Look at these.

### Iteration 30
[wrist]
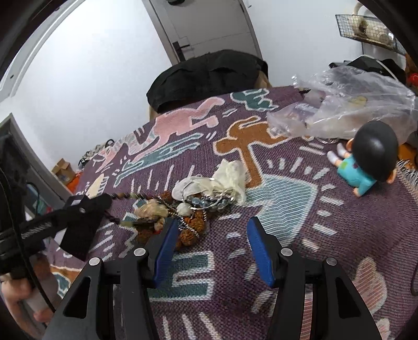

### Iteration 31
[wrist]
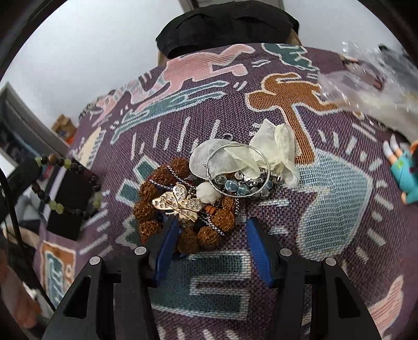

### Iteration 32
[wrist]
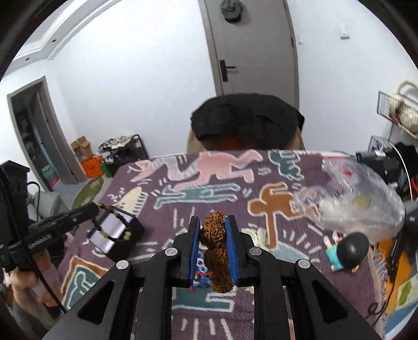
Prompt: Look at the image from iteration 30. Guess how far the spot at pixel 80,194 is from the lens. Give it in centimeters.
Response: 38.2

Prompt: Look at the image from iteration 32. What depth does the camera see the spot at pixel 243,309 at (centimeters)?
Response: 19.4

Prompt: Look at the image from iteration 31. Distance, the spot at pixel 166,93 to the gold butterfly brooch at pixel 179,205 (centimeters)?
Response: 25.3

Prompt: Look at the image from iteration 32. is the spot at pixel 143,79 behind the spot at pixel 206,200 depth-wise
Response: Yep

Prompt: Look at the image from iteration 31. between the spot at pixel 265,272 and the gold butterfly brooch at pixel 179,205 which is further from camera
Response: gold butterfly brooch at pixel 179,205

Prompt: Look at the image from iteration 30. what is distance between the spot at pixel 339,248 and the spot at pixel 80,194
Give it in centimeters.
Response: 60.1

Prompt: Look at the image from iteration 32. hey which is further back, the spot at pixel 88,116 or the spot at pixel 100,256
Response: spot at pixel 88,116

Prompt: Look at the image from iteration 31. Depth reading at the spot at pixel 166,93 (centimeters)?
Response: 27.7

